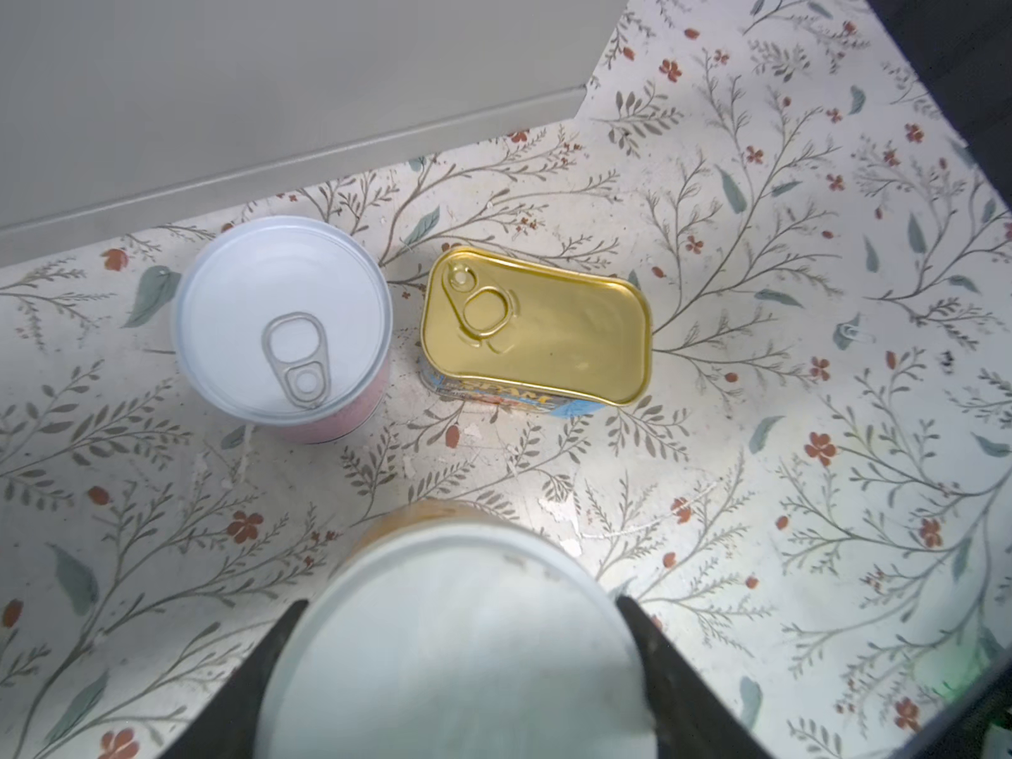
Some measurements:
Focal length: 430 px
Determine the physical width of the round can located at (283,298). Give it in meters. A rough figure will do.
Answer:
I'd say 0.08 meters.
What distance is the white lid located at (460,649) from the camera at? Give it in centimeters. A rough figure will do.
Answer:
The depth is 7 centimeters.
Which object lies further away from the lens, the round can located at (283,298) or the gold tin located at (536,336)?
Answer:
Farther: the gold tin
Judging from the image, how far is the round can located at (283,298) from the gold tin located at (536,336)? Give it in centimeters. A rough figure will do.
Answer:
I get 10 centimeters.
